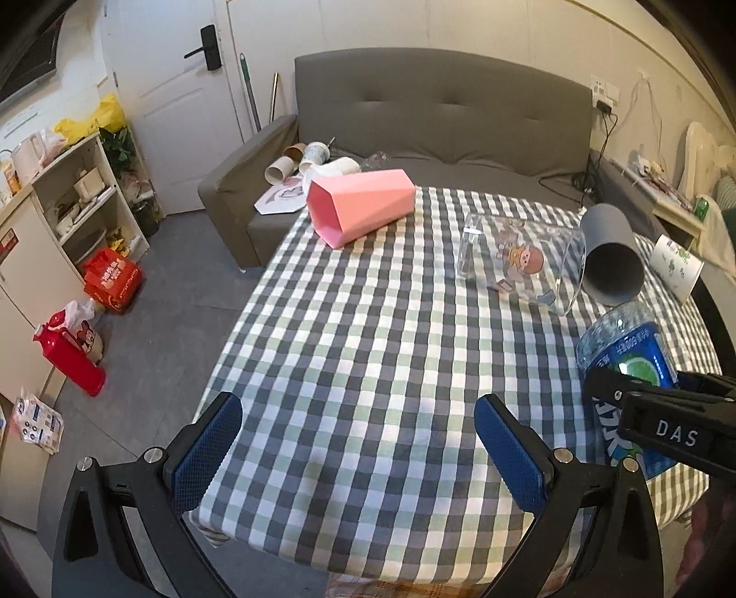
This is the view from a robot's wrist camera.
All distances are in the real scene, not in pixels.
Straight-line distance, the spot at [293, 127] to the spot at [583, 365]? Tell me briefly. About 1163 millimeters.
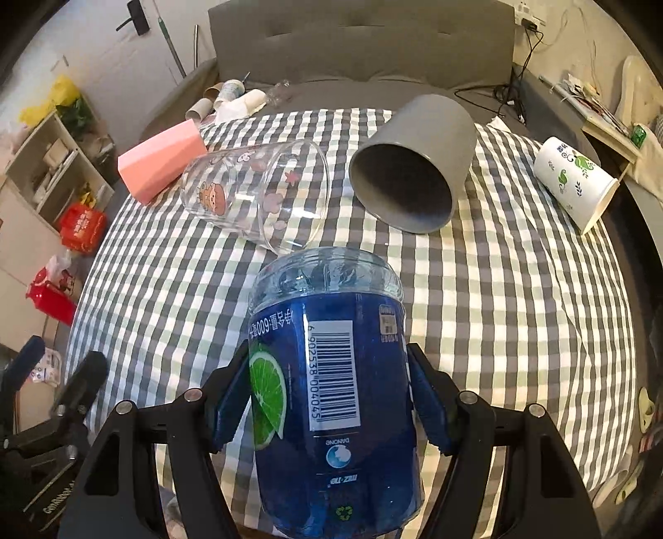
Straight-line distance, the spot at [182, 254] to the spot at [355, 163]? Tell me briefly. About 153 millimeters.
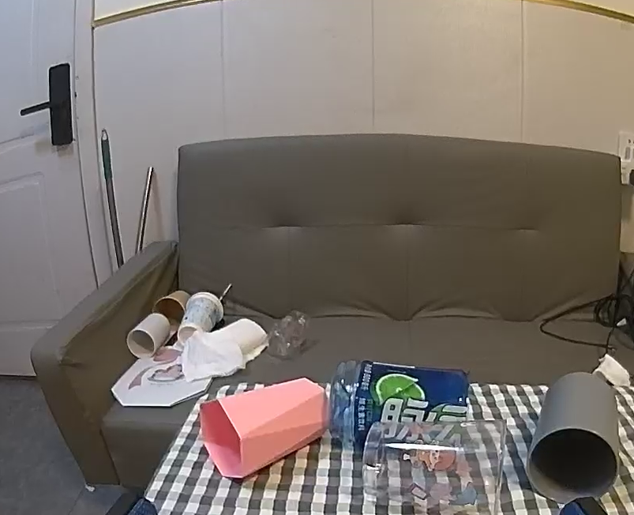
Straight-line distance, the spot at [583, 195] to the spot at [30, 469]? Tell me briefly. About 1647 millimeters.
